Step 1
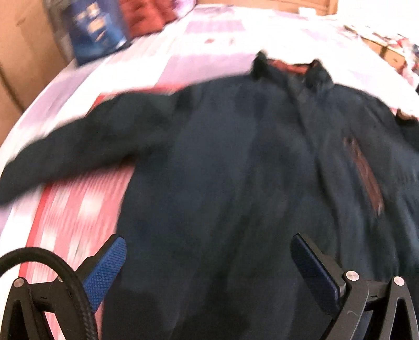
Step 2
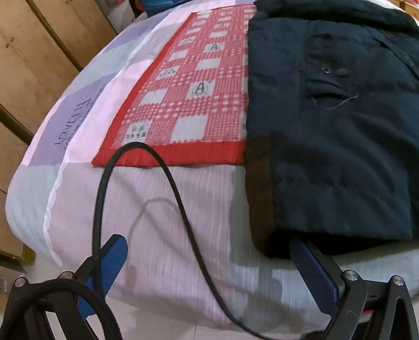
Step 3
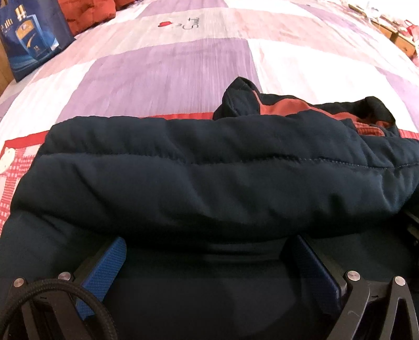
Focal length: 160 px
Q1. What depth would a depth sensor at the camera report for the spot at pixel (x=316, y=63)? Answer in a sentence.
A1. The camera is 29.2 cm from the spot at pixel (x=316, y=63).

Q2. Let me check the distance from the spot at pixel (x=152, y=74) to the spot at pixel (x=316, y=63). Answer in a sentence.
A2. My estimate is 40.2 cm.

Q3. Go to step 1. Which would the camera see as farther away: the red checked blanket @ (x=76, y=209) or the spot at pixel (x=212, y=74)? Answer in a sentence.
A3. It would be the spot at pixel (x=212, y=74).

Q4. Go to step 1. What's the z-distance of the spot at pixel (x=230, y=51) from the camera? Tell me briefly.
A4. 47.0 cm from the camera.

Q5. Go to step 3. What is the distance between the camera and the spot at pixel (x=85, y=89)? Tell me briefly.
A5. Looks like 19.2 cm.

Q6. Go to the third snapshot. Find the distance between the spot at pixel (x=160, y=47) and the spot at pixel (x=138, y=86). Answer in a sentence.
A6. They're about 10.3 cm apart.

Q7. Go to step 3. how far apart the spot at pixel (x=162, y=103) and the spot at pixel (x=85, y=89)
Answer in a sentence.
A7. I'd say 15.7 cm.

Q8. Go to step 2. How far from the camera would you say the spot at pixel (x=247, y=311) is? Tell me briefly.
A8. Estimated at 8.9 cm.

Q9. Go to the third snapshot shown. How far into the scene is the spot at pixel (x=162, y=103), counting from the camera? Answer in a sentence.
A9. I'd estimate 17.5 cm.

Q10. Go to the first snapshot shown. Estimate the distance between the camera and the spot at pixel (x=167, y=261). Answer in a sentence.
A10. It's 15.1 cm away.

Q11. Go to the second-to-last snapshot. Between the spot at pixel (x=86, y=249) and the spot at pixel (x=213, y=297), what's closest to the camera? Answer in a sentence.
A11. The spot at pixel (x=213, y=297) is closer.

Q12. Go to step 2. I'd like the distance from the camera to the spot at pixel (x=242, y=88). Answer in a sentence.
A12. I'd estimate 18.7 cm.

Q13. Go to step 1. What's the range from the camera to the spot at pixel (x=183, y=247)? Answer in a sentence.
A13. The camera is 15.6 cm from the spot at pixel (x=183, y=247).

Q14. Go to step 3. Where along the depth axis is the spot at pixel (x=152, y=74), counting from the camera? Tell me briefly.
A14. Roughly 19.3 cm from the viewpoint.

